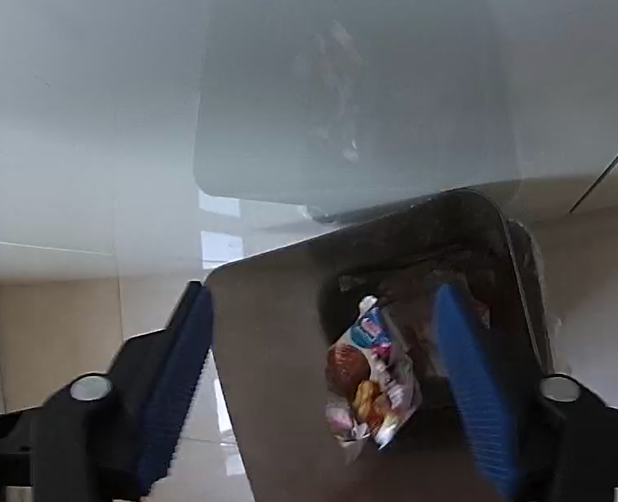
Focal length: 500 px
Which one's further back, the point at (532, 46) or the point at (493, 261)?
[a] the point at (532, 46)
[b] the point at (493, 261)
[b] the point at (493, 261)
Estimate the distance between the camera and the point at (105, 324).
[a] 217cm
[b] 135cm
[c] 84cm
[c] 84cm
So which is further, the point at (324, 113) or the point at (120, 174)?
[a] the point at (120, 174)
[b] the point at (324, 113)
[a] the point at (120, 174)
